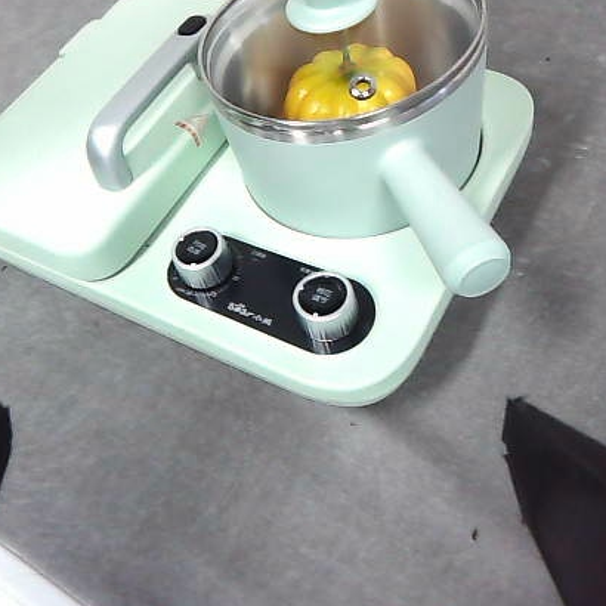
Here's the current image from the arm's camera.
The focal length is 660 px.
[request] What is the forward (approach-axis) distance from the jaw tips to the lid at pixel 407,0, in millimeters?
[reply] 311 millimeters along the approach axis.
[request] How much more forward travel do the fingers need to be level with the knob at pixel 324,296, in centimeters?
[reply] That'd be 21.9 centimeters.
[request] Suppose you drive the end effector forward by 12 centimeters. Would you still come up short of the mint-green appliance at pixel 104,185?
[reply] Yes
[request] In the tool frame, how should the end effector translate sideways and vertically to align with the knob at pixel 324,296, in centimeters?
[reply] To center the knob at pixel 324,296 on the tool axis, the gripper moves 3.6 centimeters to the right and 7.2 centimeters down.
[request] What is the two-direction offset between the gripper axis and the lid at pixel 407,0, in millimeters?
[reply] The in-plane displacement from the gripper axis to the lid at pixel 407,0 amounts to 87 millimeters to the right and 74 millimeters up.
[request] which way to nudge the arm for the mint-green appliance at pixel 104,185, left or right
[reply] My answer: left.
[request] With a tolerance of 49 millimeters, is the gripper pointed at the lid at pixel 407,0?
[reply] No
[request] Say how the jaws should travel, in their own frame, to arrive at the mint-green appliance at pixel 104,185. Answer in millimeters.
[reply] The TCP reaches the mint-green appliance at pixel 104,185 after a tool-frame translation of 95 millimeters to the left, 32 millimeters down and 301 millimeters forward.
